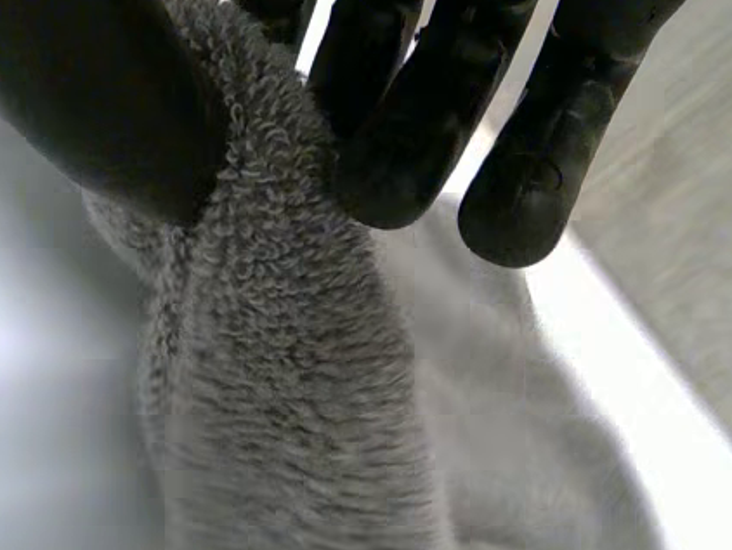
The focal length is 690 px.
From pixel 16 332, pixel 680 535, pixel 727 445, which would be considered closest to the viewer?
pixel 16 332

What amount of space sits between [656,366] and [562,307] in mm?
116

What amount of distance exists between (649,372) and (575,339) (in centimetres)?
9.7

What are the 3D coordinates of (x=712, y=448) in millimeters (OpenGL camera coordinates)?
(277, -139, -577)

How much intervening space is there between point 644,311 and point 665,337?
2.9 centimetres

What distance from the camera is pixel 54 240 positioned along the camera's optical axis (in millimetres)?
339

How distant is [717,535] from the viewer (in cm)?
47.9

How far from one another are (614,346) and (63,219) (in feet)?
1.447

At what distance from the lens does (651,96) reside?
0.653 m

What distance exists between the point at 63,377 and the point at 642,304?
21.07 inches

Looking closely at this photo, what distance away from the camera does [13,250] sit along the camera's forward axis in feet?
1.064

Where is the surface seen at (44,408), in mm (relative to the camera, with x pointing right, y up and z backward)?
(-140, -59, -286)

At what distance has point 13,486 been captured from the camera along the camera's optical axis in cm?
26.3

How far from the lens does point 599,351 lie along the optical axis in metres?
0.555

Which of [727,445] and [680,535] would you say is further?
[727,445]

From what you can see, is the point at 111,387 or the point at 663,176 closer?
the point at 111,387

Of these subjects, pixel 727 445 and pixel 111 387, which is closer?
pixel 111 387

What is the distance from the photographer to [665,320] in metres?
0.651

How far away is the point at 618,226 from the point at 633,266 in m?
0.040

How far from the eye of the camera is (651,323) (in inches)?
25.89

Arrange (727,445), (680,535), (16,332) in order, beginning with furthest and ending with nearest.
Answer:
(727,445), (680,535), (16,332)

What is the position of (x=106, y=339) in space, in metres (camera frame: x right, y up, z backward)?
(-0.126, -0.031, -0.321)

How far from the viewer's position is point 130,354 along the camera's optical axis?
323mm
